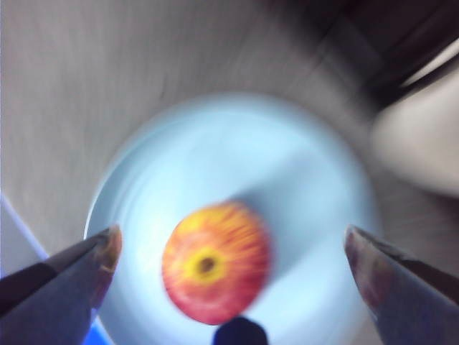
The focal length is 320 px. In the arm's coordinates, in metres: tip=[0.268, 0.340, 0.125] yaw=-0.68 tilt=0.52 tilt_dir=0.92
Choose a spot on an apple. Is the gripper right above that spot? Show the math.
Apple: at (217, 254)
Spot straight below the gripper: (235, 230)
Gap right in the image ≈ -0.010 m
Gap up in the image ≈ -0.013 m
Image right, in the arm's axes = (cos(yaw), sin(yaw)) = (cos(-0.68), sin(-0.68)) = (0.778, -0.629)
Image up, in the arm's axes = (-sin(yaw), cos(yaw)) = (0.629, 0.778)
Move = gap right * image right + gap up * image up = -0.010 * (0.778, -0.629) + (-0.013) * (0.629, 0.778) = (-0.016, -0.004) m
New position = tip + move = (0.268, 0.340) + (-0.016, -0.004) = (0.252, 0.336) m
Distance to move = sqrt((-0.016)^2 + (-0.004)^2) = 0.016 m
Lined up (within 0.02 m)? 0.016 < 0.02, so yes
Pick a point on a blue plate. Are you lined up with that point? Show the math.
Blue plate: at (214, 149)
Spot straight below the gripper: (235, 230)
Gap right in the image ≈ -0.019 m
Gap up in the image ≈ 0.060 m
Image right, in the arm's axes = (cos(yaw), sin(yaw)) = (cos(-0.68), sin(-0.68)) = (0.778, -0.629)
Image up, in the arm's axes = (-sin(yaw), cos(yaw)) = (0.629, 0.778)
Move = gap right * image right + gap up * image up = -0.019 * (0.778, -0.629) + 0.060 * (0.629, 0.778) = (0.023, 0.059) m
New position = tip + move = (0.268, 0.340) + (0.023, 0.059) = (0.291, 0.399) m
Distance to move = sqrt(0.023^2 + 0.059^2) = 0.063 m
Lined up (within 0.02 m)? 0.063 >= 0.02, so no
